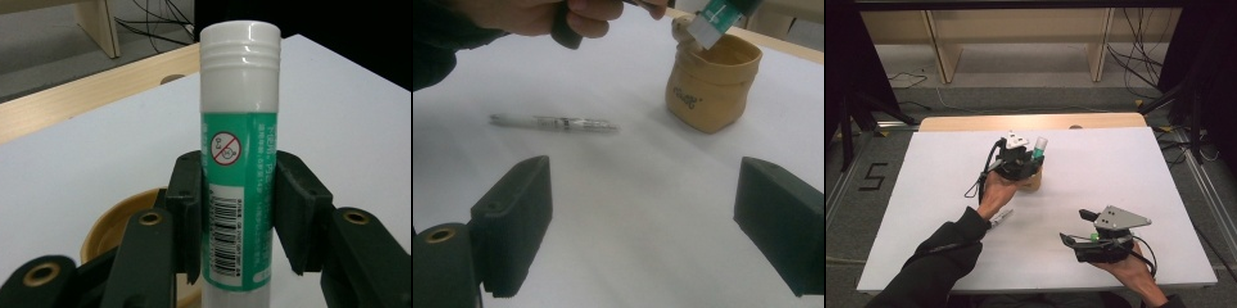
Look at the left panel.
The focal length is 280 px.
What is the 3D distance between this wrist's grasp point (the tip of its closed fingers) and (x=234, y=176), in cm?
3.7

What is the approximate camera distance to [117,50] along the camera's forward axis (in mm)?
1623

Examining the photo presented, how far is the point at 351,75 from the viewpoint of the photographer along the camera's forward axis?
1.318ft

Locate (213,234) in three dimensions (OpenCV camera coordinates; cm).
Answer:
(0.3, 2.3, 8.2)

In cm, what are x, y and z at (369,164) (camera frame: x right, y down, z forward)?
(17.3, 1.1, 28.8)

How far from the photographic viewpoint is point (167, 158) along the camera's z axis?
0.916ft

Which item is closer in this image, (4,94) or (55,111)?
(55,111)

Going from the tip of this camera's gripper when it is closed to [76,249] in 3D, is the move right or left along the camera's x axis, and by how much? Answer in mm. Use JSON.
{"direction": "left", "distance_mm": 111}

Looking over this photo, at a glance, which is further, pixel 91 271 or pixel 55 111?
pixel 55 111

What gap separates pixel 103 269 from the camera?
62 millimetres

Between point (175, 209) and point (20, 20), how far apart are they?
2.381 m

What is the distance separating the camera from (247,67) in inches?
2.87

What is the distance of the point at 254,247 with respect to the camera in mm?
80

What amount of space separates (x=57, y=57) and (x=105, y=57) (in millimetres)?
273

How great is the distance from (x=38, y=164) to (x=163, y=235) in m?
0.256

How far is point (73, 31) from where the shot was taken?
1839 mm

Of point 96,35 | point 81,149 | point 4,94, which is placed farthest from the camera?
point 96,35

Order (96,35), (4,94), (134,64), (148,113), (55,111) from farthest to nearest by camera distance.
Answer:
1. (96,35)
2. (4,94)
3. (134,64)
4. (55,111)
5. (148,113)

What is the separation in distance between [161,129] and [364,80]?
0.990ft

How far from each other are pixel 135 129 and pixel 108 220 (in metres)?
0.174

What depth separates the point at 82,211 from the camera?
23.5cm

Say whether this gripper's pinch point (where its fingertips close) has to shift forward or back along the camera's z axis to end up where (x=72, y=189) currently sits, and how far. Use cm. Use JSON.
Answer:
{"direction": "forward", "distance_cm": 13.6}

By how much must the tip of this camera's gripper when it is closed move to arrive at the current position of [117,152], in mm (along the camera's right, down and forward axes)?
(-101, -10, 168)

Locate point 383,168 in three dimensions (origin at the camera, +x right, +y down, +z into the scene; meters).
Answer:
(0.186, 0.015, 0.285)

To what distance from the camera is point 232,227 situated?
7.9 centimetres

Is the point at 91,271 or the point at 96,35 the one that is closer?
the point at 91,271

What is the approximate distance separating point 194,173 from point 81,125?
26.3cm
